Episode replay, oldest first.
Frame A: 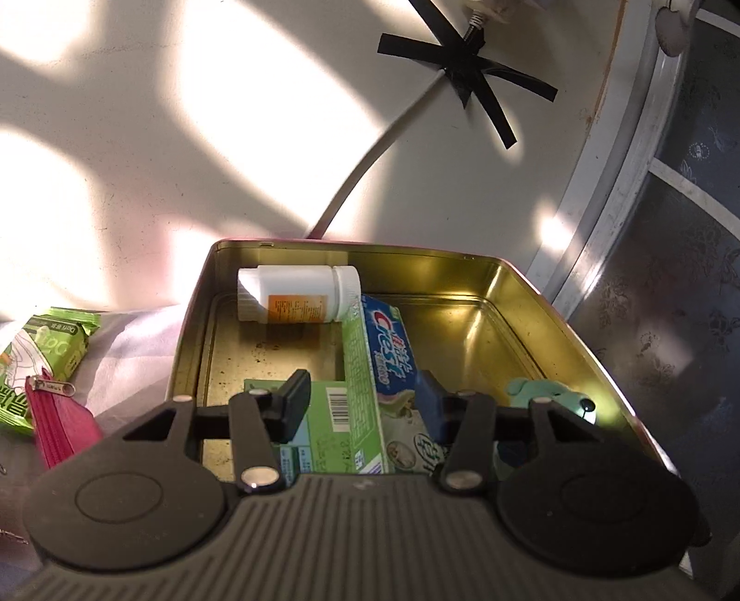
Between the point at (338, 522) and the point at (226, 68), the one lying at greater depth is the point at (226, 68).
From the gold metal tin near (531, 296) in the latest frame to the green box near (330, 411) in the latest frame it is 23.5 cm.
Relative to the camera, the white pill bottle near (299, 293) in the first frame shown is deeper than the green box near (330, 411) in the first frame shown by 7.2 cm.
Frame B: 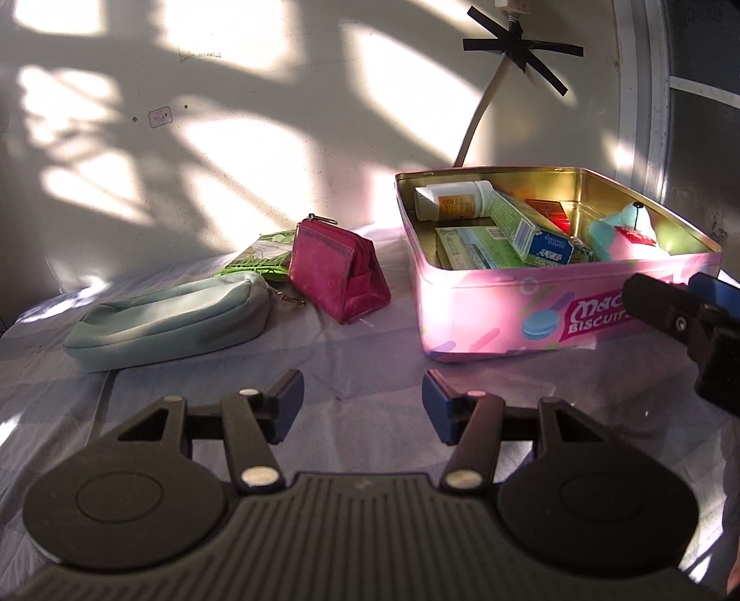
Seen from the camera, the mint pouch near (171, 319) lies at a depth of 26.2 cm.
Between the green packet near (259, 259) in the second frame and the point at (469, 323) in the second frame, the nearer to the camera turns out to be the point at (469, 323) in the second frame.
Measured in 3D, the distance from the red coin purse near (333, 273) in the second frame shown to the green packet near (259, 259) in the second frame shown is 12.7 cm.
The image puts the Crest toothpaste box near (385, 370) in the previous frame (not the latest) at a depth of 21.5 cm.
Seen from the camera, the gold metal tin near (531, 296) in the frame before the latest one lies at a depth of 32.4 cm.
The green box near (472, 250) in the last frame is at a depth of 31.3 cm.
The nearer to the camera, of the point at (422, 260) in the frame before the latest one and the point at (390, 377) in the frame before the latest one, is the point at (390, 377) in the frame before the latest one.
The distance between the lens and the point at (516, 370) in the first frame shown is 32.0 cm.
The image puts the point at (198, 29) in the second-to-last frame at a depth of 16.9 cm.
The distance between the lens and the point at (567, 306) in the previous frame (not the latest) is 49.8 cm.
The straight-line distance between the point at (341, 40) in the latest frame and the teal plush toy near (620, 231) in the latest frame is 39.1 cm.
